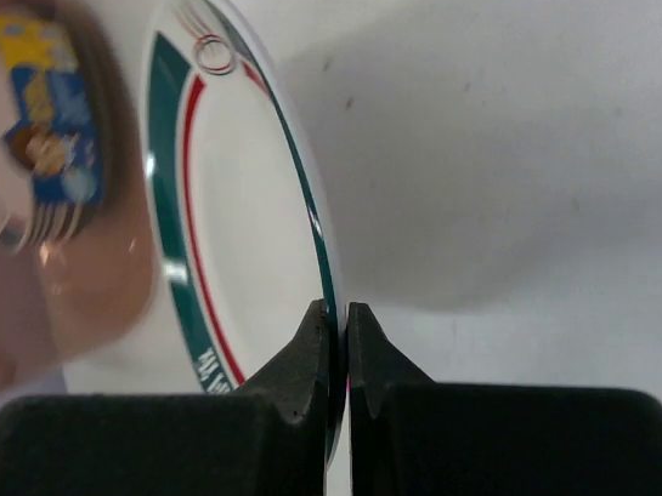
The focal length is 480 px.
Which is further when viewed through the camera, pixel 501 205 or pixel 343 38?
pixel 343 38

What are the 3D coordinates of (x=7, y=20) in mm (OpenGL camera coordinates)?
(-269, 190, -397)

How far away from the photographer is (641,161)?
19.4 cm

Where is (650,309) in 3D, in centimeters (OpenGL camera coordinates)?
(13.9, -2.7, -20.3)

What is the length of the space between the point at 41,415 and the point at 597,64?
0.230 meters

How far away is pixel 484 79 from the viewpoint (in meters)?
0.230

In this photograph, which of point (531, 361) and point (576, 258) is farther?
point (531, 361)

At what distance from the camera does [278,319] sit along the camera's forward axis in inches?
8.58

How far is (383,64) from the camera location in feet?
0.868

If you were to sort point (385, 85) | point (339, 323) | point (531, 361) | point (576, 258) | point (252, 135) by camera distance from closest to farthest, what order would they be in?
point (339, 323), point (252, 135), point (576, 258), point (531, 361), point (385, 85)

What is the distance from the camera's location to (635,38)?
0.186 m

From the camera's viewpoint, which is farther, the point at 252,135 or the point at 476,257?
the point at 476,257

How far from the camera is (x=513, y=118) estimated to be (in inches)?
8.82

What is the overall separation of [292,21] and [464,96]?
0.130m

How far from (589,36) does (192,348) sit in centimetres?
24.6

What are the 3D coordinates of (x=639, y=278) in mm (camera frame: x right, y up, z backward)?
(134, -13, -203)

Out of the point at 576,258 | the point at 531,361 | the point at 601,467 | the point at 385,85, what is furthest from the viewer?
the point at 385,85

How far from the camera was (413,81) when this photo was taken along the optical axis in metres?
0.254

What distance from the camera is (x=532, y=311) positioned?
0.237 meters

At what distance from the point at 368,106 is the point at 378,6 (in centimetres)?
5.4

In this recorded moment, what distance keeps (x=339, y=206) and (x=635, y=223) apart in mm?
164

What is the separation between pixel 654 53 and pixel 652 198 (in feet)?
0.190

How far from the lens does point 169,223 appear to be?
262 millimetres
